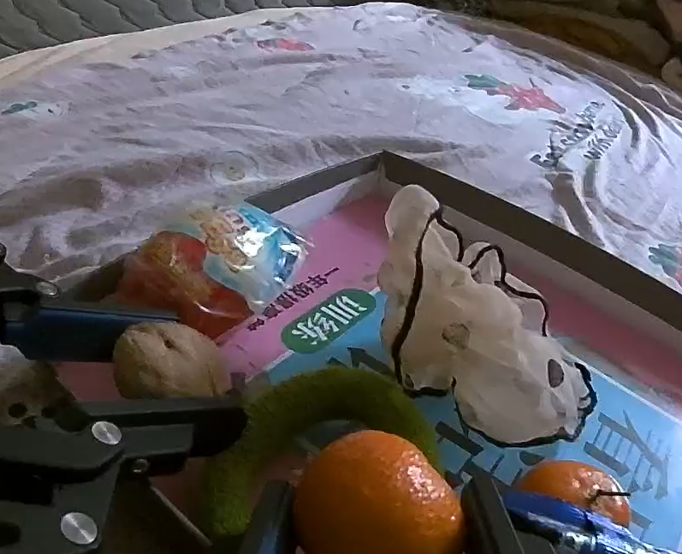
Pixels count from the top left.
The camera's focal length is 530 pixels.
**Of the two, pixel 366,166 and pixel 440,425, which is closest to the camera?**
pixel 440,425

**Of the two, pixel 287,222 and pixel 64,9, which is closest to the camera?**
pixel 287,222

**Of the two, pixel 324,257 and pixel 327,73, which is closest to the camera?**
pixel 324,257

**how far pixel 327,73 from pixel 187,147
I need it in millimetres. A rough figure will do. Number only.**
213

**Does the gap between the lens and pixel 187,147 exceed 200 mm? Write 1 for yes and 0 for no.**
1

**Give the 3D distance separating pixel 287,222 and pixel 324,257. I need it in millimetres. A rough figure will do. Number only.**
28

